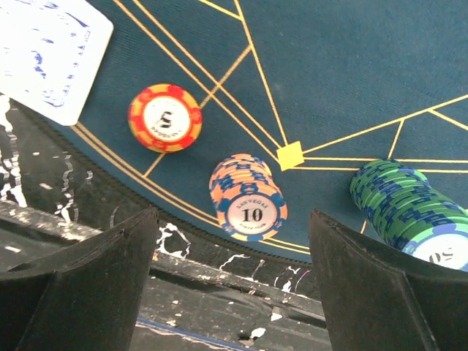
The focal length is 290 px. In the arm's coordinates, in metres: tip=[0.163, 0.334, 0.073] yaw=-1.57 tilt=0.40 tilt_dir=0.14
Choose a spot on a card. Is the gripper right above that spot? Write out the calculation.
Card: at (54, 40)
Spot straight below the gripper: (232, 203)
Gap right in the image ≈ -0.091 m
Gap up in the image ≈ 0.082 m
Image right, in the arm's axes = (cos(yaw), sin(yaw)) = (cos(-1.57), sin(-1.57)) = (0.001, -1.000)
Image up, in the arm's axes = (-sin(yaw), cos(yaw)) = (1.000, 0.001)
Move = gap right × image right + gap up × image up = -0.091 × (0.001, -1.000) + 0.082 × (1.000, 0.001) = (0.082, 0.091) m
New position = tip + move = (0.163, 0.334) + (0.082, 0.091) = (0.245, 0.425) m
Length of the move = √(0.082² + 0.091²) = 0.122 m
Lined up (within 0.02 m)? 0.122 ≥ 0.02, so no
